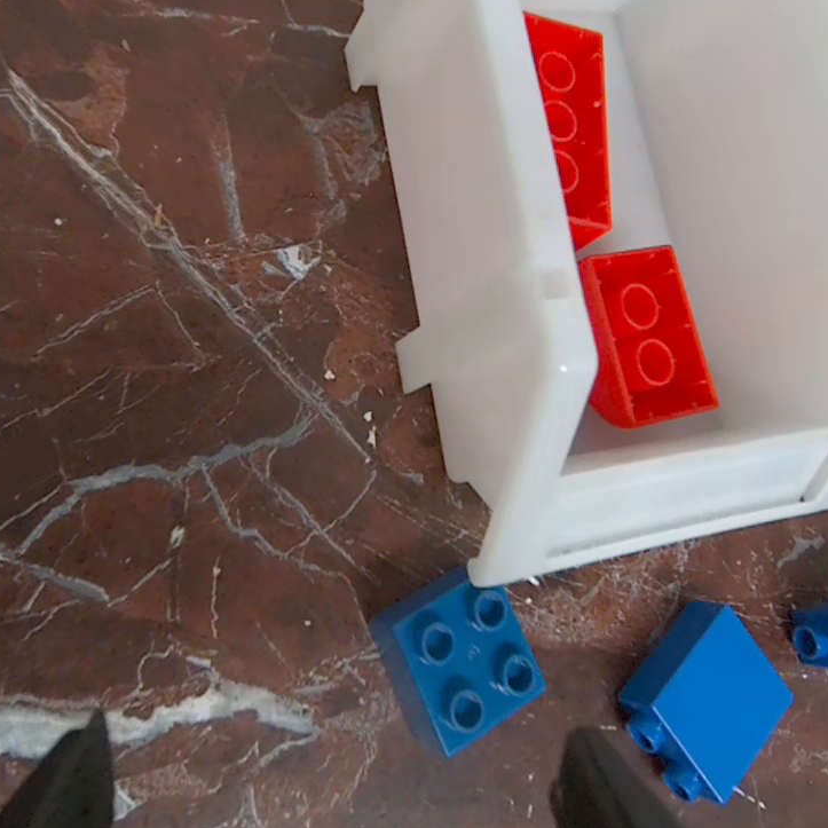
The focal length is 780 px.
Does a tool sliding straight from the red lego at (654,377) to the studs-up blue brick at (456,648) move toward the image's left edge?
Yes

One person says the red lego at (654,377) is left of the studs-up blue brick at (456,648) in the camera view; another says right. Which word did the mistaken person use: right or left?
Left

